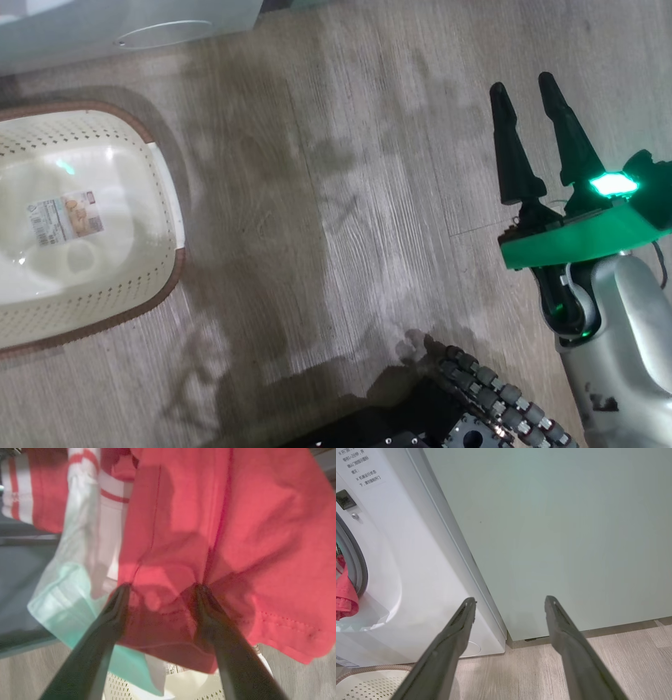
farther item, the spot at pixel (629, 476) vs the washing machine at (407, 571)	washing machine at (407, 571)
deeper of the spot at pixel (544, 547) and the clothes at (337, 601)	clothes at (337, 601)
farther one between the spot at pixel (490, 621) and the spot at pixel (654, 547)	spot at pixel (490, 621)
